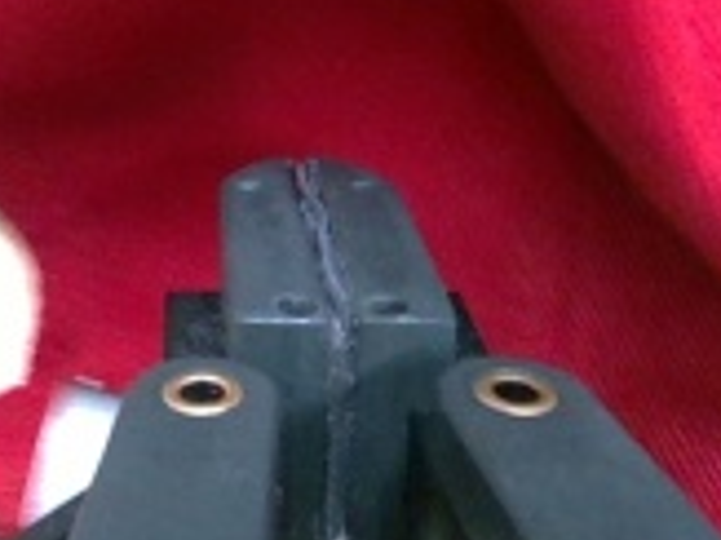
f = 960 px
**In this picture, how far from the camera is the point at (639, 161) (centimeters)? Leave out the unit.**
11.3

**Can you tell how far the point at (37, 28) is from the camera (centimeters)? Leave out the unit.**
11.6

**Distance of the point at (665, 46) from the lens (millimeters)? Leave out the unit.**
120

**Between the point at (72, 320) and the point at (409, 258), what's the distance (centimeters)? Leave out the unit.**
4.4

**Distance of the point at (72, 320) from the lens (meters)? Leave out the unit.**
0.110

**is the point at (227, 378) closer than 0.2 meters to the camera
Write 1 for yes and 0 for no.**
1

